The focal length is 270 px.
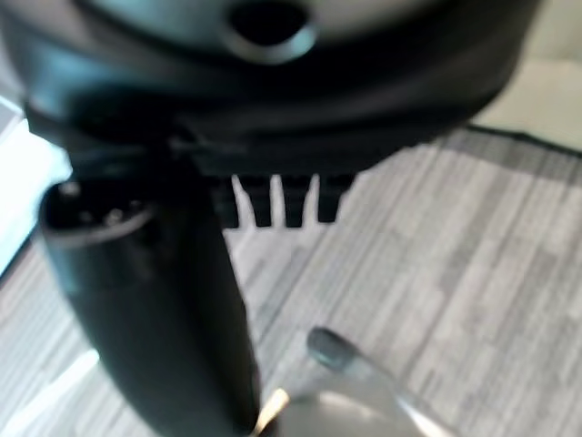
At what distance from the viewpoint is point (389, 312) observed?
54.1 cm

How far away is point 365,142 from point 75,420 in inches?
41.07

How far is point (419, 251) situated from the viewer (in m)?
0.558

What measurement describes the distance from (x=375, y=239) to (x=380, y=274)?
0.251 feet

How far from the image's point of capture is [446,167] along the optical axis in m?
0.595

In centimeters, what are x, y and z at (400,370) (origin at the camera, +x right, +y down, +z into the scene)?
(20.2, 26.2, 50.3)

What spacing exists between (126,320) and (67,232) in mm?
25

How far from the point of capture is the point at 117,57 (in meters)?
0.047

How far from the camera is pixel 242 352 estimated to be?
0.308 feet

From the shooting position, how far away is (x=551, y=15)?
0.294 meters

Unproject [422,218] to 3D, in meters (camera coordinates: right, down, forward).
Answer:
(0.277, -0.018, 0.577)

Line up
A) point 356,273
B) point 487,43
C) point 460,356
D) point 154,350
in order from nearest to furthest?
point 487,43 < point 154,350 < point 460,356 < point 356,273

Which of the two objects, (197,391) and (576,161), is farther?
(576,161)

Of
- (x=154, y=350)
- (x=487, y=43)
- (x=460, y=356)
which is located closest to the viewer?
(x=487, y=43)

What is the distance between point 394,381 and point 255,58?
0.582 m

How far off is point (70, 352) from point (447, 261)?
3.466ft

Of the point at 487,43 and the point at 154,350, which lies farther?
the point at 154,350

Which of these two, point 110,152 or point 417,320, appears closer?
point 110,152

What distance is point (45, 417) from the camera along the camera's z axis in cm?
77.6

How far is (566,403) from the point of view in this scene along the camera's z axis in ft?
1.342

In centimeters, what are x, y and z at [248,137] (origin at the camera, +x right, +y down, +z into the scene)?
(-0.9, -2.0, 6.0)

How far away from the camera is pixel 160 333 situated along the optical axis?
0.235ft

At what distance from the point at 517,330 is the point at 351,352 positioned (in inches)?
11.22
